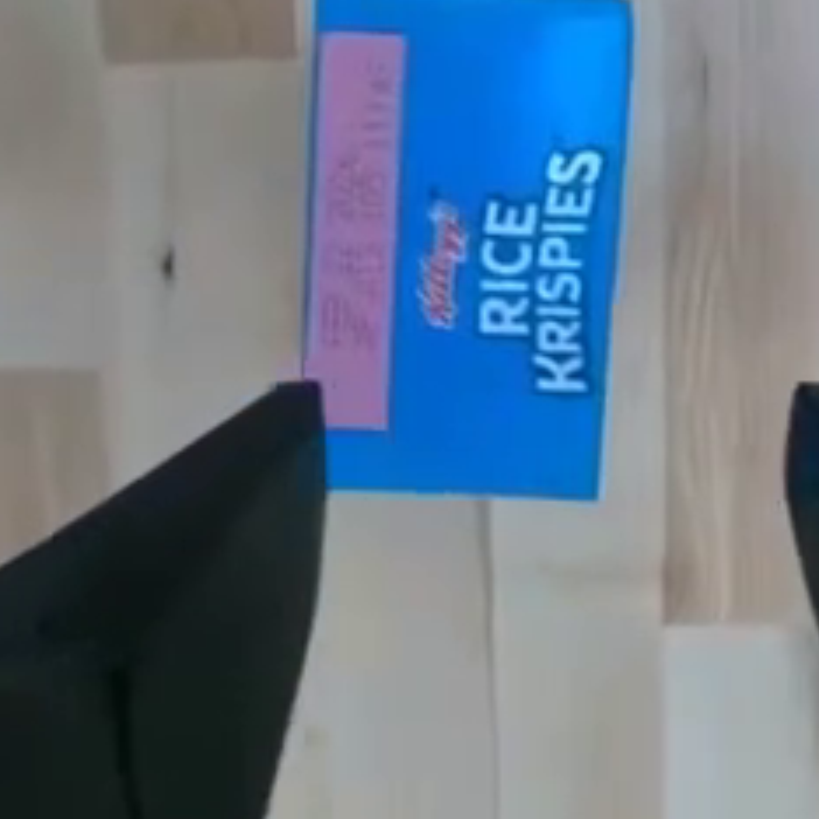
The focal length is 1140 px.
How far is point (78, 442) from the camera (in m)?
0.283
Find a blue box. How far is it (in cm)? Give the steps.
Pixel: (474, 236)
Edge pixels: (307, 232), (618, 246)
Span in pixels = √((618 − 307)² + (246 − 232)²) = 311 px
Real span ≈ 4.3 cm
Distance from the camera = focal length × real span / span in pixels = 1140 × 4.3 / 311 = 15.8 cm
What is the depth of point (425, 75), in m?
0.152
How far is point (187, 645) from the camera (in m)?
0.068
